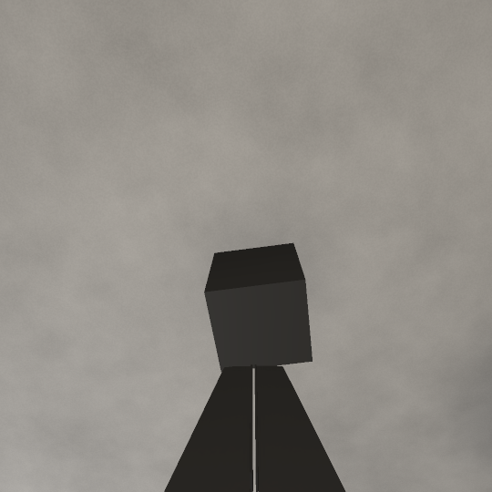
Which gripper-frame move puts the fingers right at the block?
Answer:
Right 2mm, up 3mm, forward 34mm
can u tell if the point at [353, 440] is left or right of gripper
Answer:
Right
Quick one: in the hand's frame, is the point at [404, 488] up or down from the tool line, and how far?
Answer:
Down 176mm
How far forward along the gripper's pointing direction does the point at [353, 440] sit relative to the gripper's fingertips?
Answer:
74mm
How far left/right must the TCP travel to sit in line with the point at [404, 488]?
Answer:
Right 108mm
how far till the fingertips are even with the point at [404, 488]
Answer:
74mm
